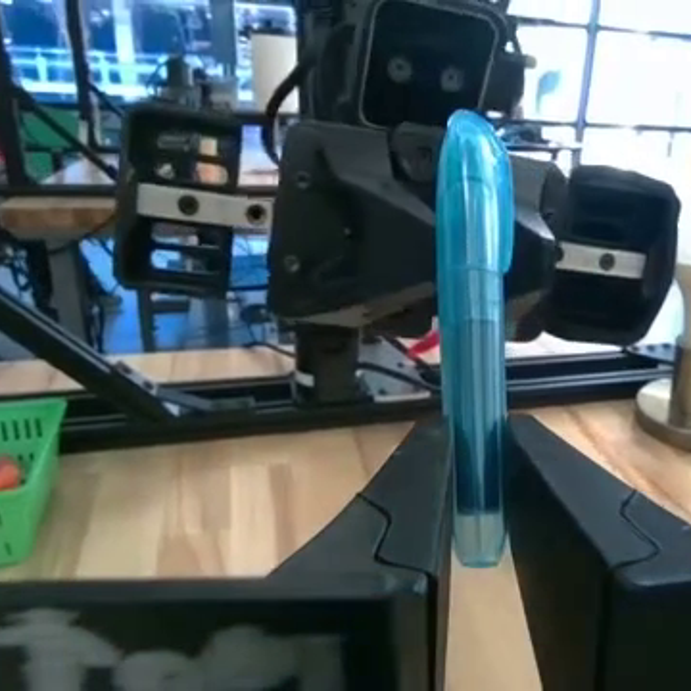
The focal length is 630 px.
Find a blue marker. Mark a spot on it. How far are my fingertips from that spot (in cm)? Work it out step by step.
Where the fingertips would meet: pixel (489, 447), depth ≈ 10.9 cm
Blue marker: pixel (476, 175), depth ≈ 10.6 cm
Forward = object depth − fingertip depth = 10.6 − 10.9 = -0.3 cm
Right of the fingertips ≈ -0.2 cm
Down from the fingertips ≈ -4.6 cm
Distance = √(forward² + right² + down²) = √((-0.3)² + (-0.2)² + (-4.6)²) = 4.6 cm
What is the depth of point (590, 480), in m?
0.079
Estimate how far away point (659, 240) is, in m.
0.221
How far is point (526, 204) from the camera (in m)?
0.189
